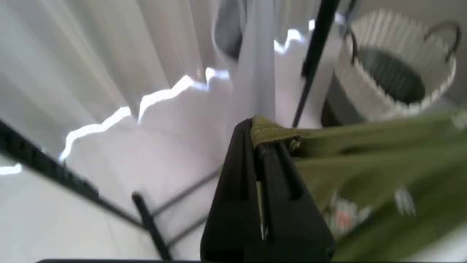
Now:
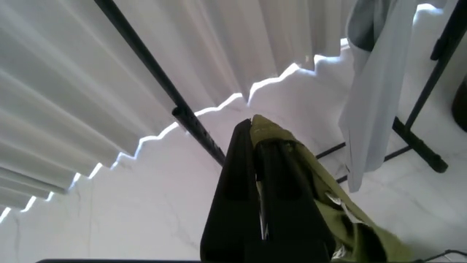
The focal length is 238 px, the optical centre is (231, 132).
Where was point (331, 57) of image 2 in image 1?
[222, 70]
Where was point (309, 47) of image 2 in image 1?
[198, 59]
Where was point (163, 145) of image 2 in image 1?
[21, 177]
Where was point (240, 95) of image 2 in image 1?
[128, 111]
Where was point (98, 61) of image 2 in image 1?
out of view
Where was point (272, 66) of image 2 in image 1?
[162, 78]
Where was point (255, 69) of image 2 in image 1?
[143, 81]
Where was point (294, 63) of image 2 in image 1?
[186, 76]
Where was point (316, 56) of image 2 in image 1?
[207, 69]
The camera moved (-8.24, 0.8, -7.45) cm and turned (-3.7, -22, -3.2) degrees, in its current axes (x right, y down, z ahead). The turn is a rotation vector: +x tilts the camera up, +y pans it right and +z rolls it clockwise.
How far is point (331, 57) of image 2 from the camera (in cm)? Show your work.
In image 1: (222, 70)
Lens distortion: small
Corrected for the turn = (222, 70) rotated by (3.7, 22, 3.2) degrees = (322, 51)
Shift in x = 322 - 331 = -9 px, too small to triangulate
Depth by eye ≈ 137.4 cm
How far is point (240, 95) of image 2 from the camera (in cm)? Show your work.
In image 1: (128, 111)
Lens distortion: small
Corrected for the turn = (128, 111) rotated by (3.7, 22, 3.2) degrees = (226, 95)
Shift in x = 226 - 240 = -14 px
Pixels from centre = 226 - 231 = -5 px
Depth = (focal length × move right - pixels from centre × move ahead) / shift = (238 × (-8.24) - (-5) × (-7.45)) / (-14) = (-1961.12 - 37.25) / (-14) = -1998.37 / (-14) = 142.7 cm
